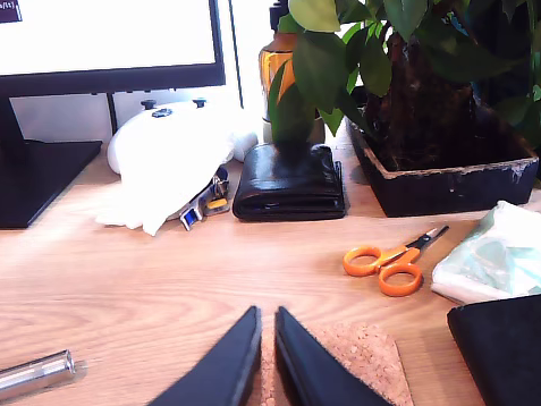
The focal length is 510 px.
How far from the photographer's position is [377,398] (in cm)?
8.6

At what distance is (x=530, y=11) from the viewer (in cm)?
38.3

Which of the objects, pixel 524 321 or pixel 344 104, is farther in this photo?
pixel 344 104

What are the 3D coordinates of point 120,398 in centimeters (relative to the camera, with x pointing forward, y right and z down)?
(28.2, -8.2, 10.8)

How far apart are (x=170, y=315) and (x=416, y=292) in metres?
0.162

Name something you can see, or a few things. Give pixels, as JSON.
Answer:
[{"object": "cork mat", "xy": [360, 375]}]

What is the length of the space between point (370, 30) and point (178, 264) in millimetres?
230

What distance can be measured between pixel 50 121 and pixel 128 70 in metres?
0.248

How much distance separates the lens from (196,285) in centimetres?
36.3

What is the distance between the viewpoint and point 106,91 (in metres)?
0.426

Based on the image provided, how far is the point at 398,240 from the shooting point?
39.1 centimetres

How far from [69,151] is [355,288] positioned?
0.388 metres

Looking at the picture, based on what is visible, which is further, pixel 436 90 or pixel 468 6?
pixel 436 90

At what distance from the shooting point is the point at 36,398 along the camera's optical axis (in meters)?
0.287

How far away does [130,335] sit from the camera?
32.5cm

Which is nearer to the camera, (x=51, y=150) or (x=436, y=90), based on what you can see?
(x=436, y=90)

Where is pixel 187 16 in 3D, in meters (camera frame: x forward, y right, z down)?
(0.392, -0.063, -0.141)

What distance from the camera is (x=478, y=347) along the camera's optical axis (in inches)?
10.37
